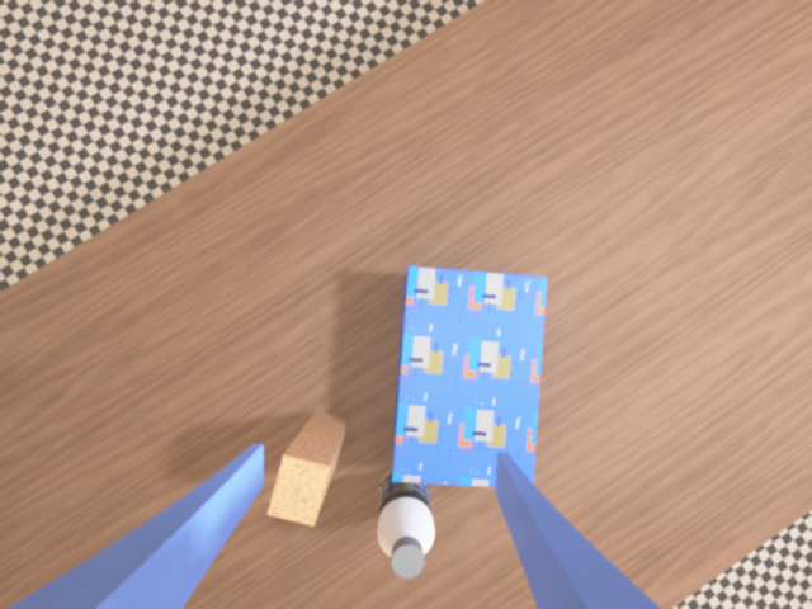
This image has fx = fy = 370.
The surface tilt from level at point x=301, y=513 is 0°.
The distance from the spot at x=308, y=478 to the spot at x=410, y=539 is 11.1cm.
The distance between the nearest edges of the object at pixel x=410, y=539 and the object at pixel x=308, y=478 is 6.2cm.
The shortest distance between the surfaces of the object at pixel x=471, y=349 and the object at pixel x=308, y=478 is 5.8cm.
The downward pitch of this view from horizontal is 87°.
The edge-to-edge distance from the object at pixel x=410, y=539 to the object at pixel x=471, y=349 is 1.6cm.
